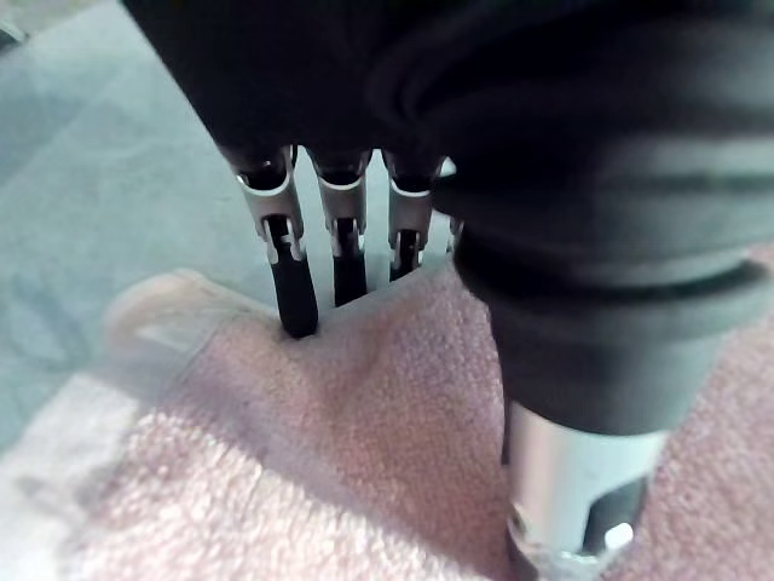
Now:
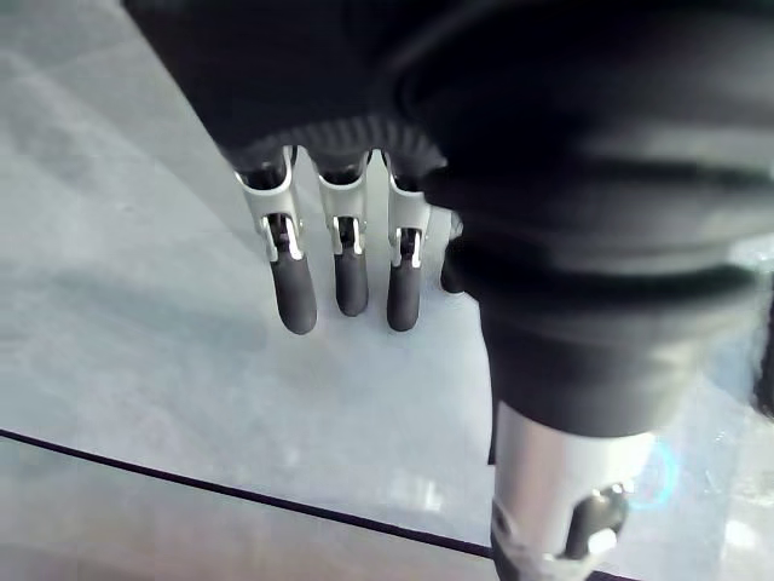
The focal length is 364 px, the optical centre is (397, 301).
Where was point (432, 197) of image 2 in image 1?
on the gripper
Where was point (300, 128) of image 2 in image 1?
on the gripper
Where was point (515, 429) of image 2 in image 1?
on the gripper
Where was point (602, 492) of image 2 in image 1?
on the gripper
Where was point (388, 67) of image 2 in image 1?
on the gripper
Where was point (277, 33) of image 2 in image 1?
on the gripper
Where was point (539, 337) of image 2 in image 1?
on the gripper
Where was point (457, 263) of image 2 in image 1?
on the gripper
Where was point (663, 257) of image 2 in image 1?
on the gripper
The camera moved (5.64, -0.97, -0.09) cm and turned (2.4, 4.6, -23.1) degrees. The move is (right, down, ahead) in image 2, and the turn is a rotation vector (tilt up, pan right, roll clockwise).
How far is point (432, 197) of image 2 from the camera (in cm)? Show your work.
Match in image 1: it moves with the camera, so can't triangulate
Depth by eye ≈ 6.9 cm
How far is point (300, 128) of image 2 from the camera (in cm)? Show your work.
Match in image 1: it moves with the camera, so can't triangulate
Depth by eye ≈ 7.5 cm
